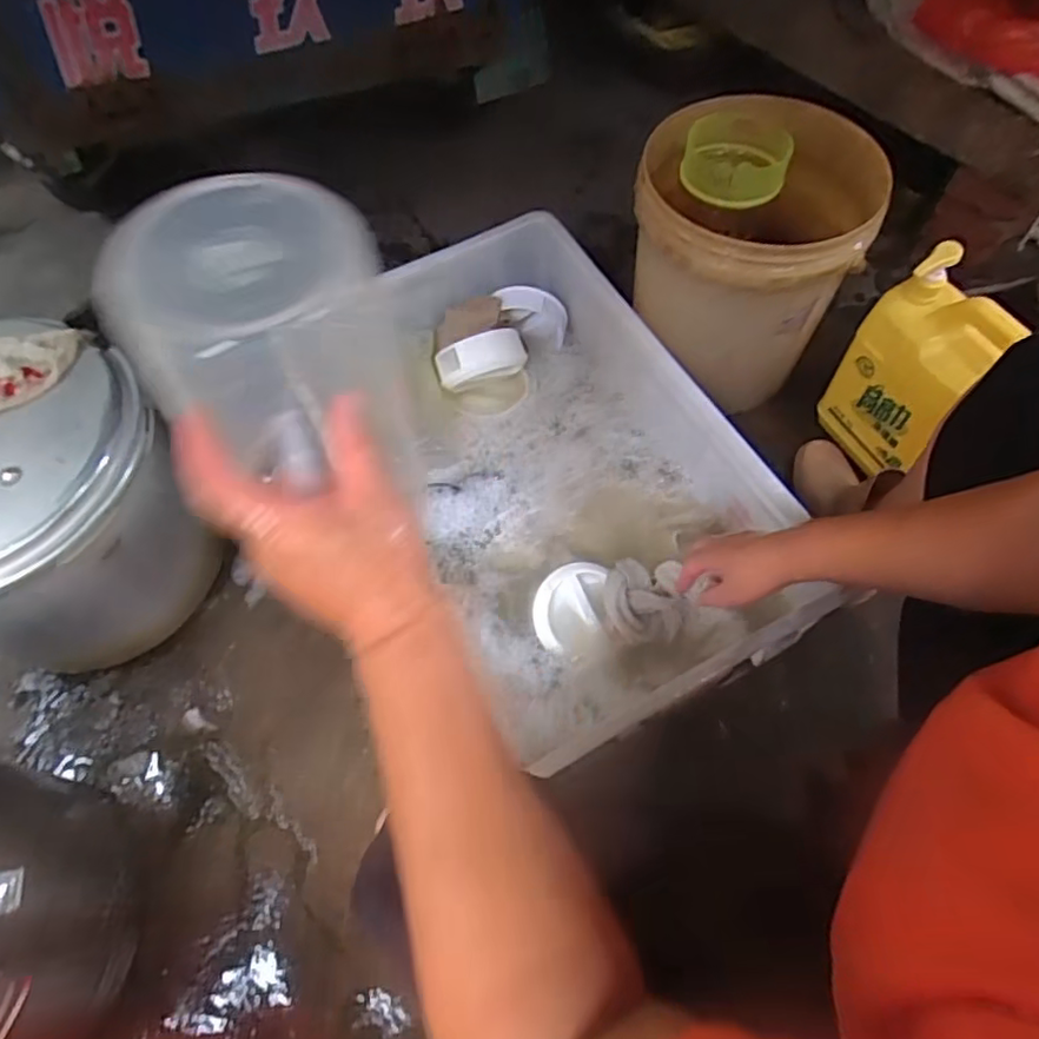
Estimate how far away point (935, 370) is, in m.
0.842
